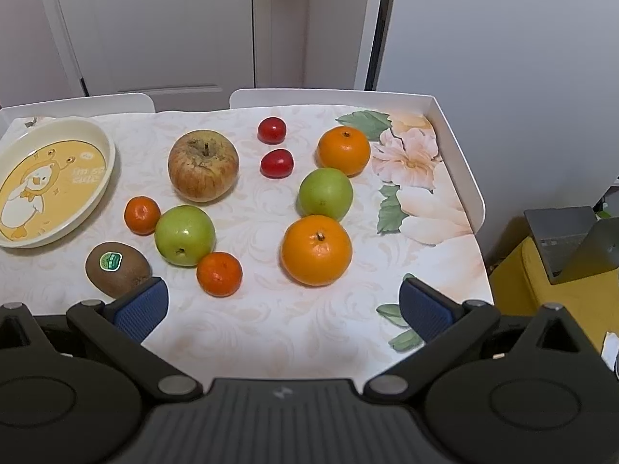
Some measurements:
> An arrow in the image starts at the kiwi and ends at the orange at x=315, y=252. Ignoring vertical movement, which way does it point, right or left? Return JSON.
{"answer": "right"}
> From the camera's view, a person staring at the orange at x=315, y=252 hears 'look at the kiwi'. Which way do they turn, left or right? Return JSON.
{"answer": "left"}
